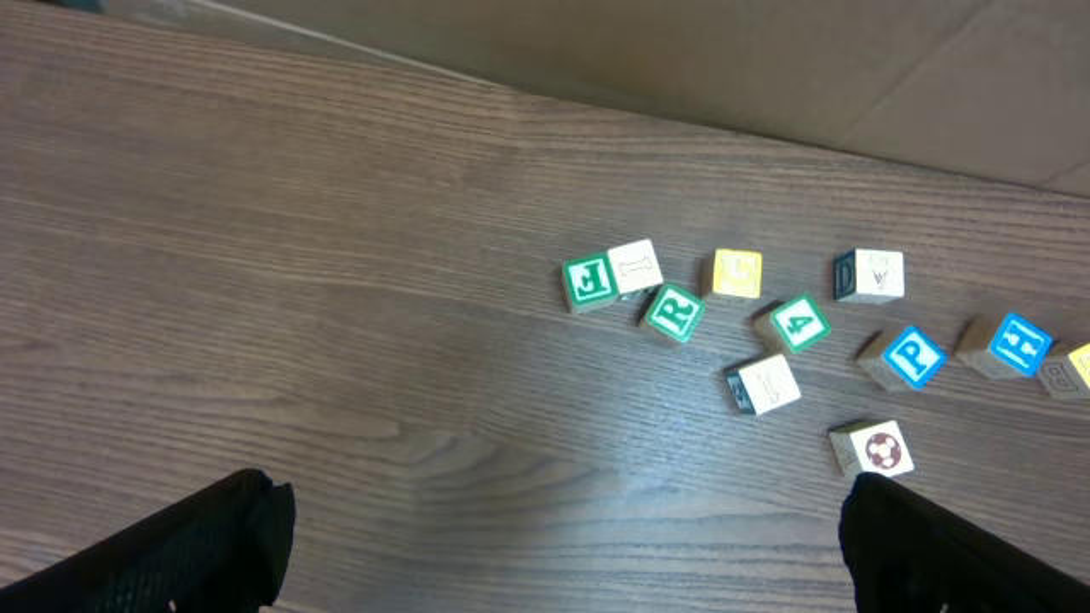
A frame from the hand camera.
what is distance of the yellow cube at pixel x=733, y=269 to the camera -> 35.6 cm
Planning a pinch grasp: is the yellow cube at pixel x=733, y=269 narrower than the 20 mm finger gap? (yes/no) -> no
